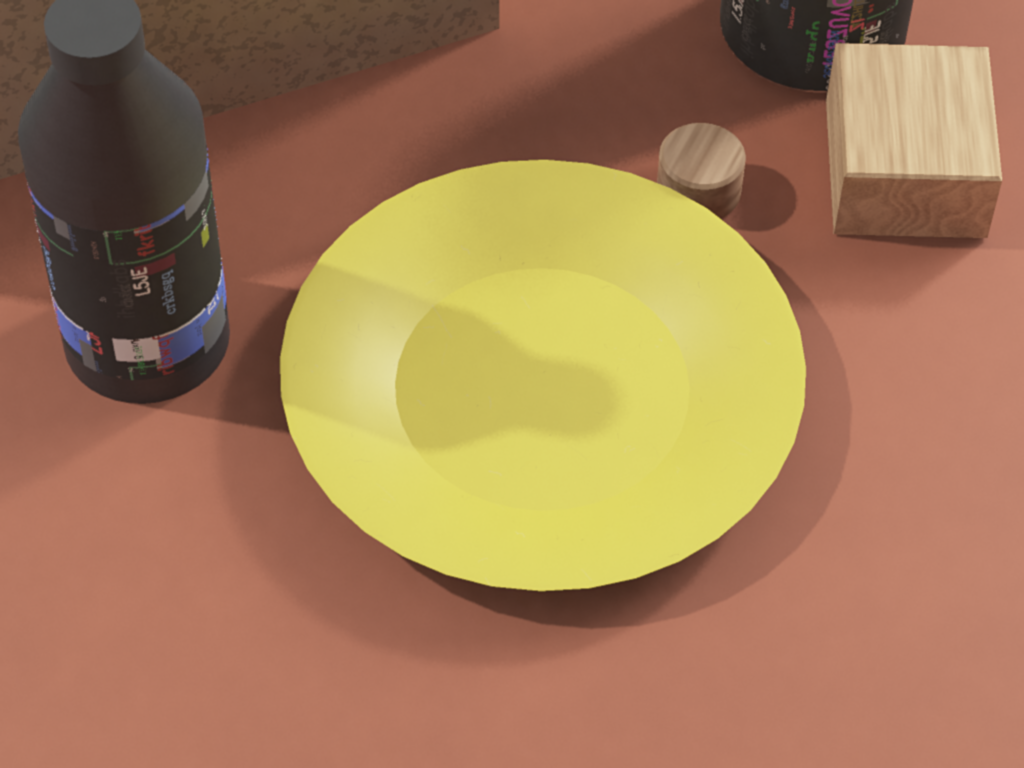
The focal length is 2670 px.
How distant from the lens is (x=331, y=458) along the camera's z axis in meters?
0.919

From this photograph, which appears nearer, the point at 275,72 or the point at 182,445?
the point at 182,445

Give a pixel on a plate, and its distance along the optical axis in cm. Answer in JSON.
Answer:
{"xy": [542, 375], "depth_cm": 95.5}

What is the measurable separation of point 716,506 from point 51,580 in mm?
228

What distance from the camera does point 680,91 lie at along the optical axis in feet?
3.403

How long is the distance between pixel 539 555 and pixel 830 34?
24.3cm

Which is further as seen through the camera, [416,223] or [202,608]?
[416,223]

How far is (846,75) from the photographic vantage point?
3.264 ft

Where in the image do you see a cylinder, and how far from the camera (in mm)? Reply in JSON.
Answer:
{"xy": [703, 166], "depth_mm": 987}

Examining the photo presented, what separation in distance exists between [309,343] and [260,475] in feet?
0.167

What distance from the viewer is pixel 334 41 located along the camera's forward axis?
102.2 centimetres

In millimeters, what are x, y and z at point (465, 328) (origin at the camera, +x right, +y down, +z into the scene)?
(-17, -20, 966)

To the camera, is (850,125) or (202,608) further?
(850,125)

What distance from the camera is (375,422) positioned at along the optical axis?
0.937 metres

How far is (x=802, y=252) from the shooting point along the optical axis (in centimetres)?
99.3

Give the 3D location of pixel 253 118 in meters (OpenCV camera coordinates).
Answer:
(-0.099, -0.102, 1.027)

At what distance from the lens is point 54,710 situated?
88.0 centimetres

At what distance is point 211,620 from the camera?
0.901 metres

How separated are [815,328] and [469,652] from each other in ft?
0.604
